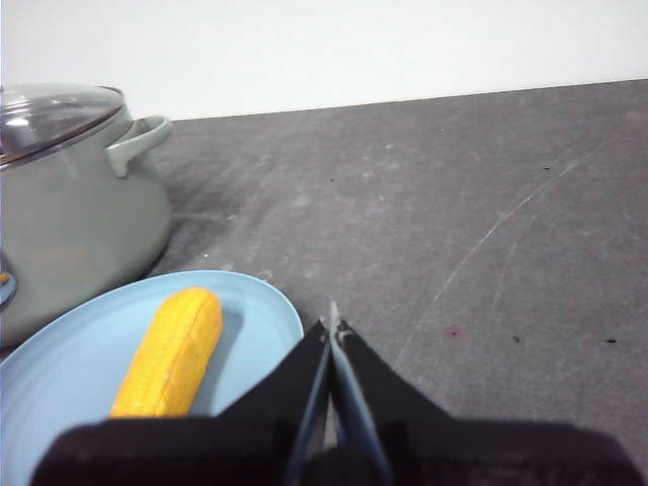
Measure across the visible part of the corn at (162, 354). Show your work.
Actual size ≈ 4.0 cm
Edge pixels: (140, 345), (203, 373)
Size in the image = √((203 - 140)² + (373 - 345)²) = 69 px
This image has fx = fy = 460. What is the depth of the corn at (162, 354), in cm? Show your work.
Distance = focal length × actual size / size in the image = 460 × 4.0 / 69 = 26.7 cm
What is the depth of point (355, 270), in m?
0.36
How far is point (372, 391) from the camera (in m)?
0.09
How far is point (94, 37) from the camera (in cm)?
76.9
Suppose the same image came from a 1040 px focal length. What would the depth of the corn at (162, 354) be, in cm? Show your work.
Distance = focal length × actual size / size in the image = 1040 × 4.0 / 69 = 60.3 cm
